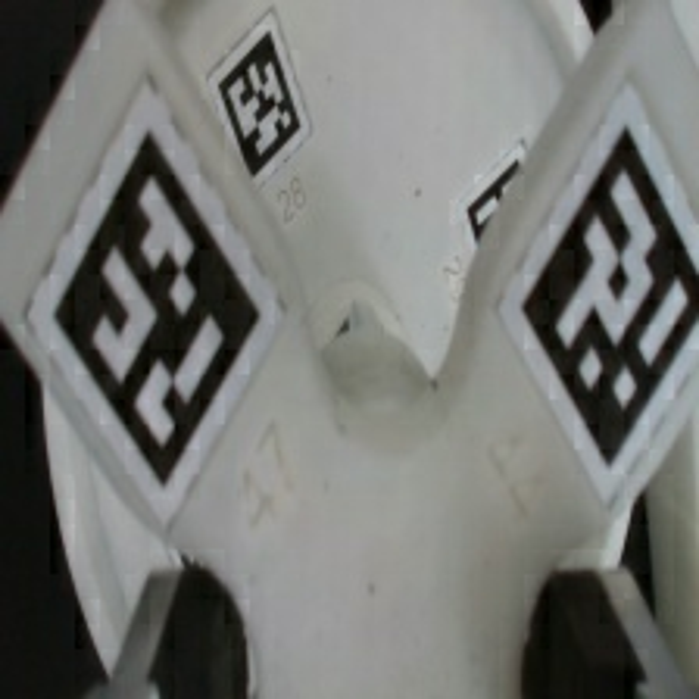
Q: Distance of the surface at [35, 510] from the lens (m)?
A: 0.184 m
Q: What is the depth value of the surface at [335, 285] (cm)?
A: 14.5 cm
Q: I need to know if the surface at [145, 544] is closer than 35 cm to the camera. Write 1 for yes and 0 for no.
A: 1
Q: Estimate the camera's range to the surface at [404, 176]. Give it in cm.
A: 17.6 cm
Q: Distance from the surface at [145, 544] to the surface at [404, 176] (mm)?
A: 122 mm
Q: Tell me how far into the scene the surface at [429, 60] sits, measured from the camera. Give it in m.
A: 0.172 m
